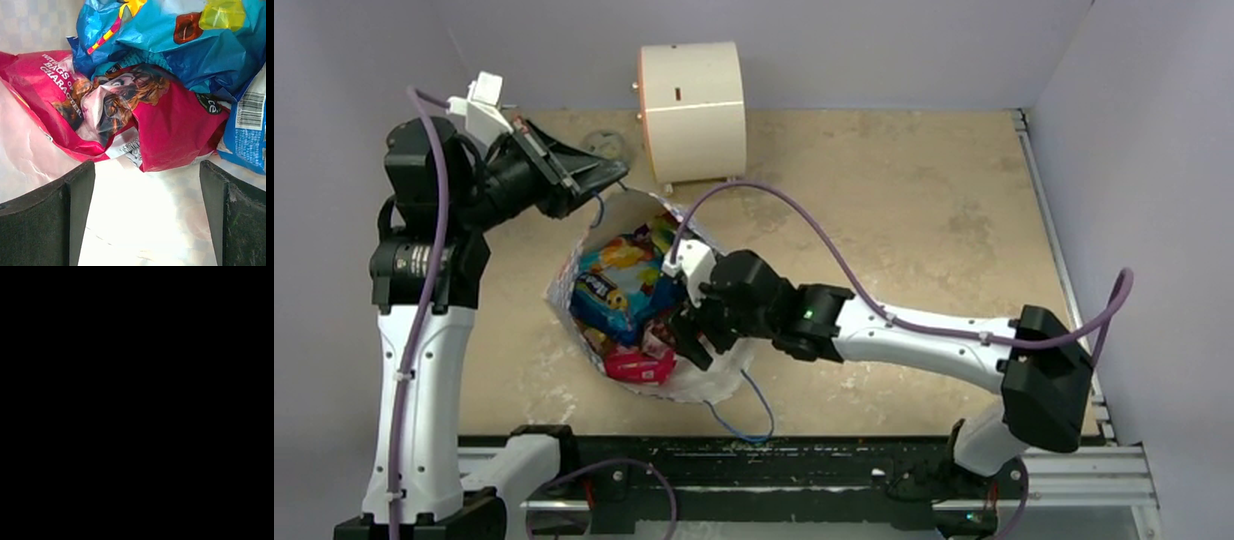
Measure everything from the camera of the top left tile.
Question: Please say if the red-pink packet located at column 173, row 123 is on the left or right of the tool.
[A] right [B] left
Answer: A

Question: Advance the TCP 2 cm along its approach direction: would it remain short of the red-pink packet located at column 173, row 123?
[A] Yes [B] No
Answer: A

